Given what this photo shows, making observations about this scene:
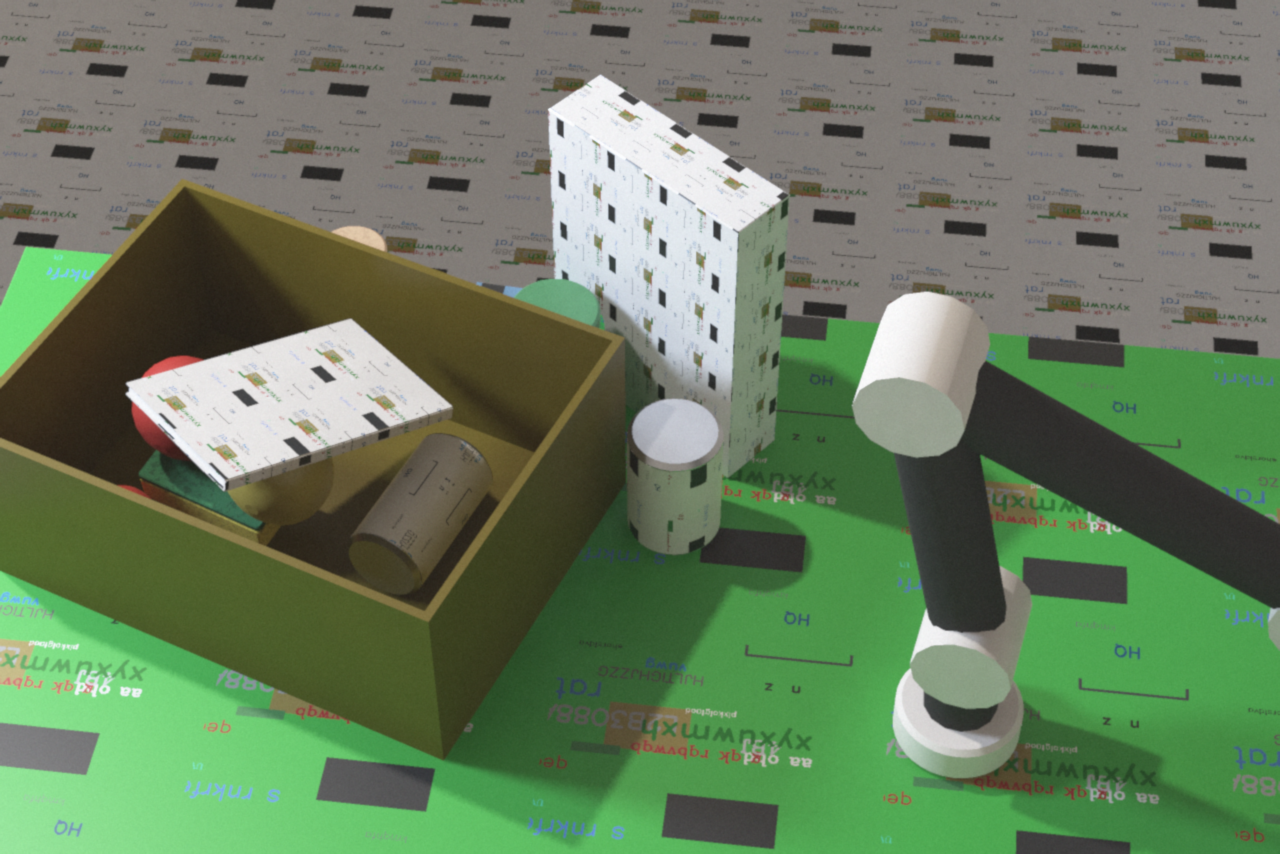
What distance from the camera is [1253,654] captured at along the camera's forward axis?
1833 mm

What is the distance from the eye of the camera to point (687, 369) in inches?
74.81

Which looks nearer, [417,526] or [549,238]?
[417,526]

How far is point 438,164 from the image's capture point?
352.5 cm

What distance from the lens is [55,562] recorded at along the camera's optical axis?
1834 millimetres

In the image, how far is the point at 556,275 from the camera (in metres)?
1.97

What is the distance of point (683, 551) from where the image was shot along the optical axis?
1.89m

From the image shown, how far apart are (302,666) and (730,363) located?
39.9cm

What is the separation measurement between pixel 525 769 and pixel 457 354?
13.87 inches

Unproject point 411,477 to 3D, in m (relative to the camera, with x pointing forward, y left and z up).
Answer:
(1.862, 0.177, -0.039)

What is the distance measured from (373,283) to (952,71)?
193.7 centimetres

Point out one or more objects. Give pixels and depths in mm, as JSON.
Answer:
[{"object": "can", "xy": [420, 514], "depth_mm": 1840}, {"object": "box", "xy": [673, 258], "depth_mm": 1824}]

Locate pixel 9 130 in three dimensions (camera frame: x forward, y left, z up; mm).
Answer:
(3575, 939, 442)

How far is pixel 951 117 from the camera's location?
3594 millimetres

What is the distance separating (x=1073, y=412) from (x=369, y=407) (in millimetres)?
543

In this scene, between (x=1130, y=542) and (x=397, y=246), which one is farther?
(x=397, y=246)

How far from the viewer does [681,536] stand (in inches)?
73.83

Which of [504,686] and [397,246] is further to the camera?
[397,246]
